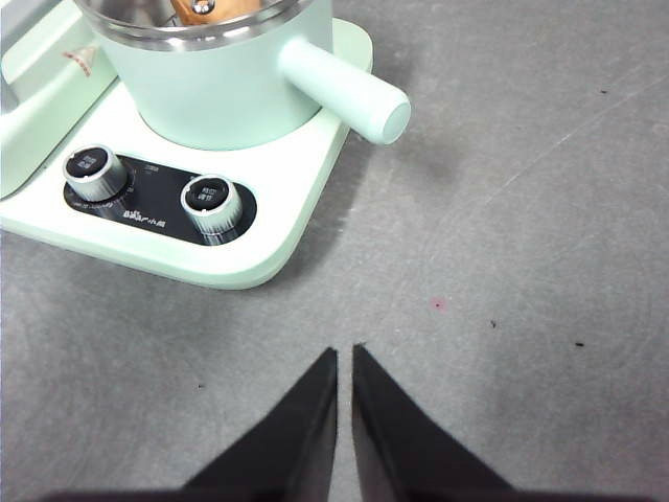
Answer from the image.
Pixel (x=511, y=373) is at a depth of 29.3 cm.
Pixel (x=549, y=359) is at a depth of 29.7 cm.
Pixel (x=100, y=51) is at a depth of 35.3 cm.
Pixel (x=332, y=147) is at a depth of 33.6 cm.
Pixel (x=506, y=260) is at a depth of 33.6 cm.
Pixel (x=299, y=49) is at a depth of 28.1 cm.
